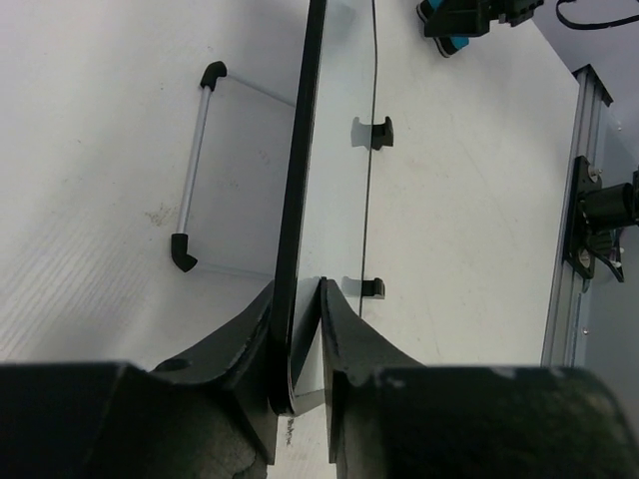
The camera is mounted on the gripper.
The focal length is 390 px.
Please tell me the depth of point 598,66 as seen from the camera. 0.701 meters
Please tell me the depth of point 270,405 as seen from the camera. 0.107 meters
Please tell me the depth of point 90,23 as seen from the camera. 0.259 meters
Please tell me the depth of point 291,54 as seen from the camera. 0.347 meters
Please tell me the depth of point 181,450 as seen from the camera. 0.050 meters
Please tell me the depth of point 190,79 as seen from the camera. 0.290 meters
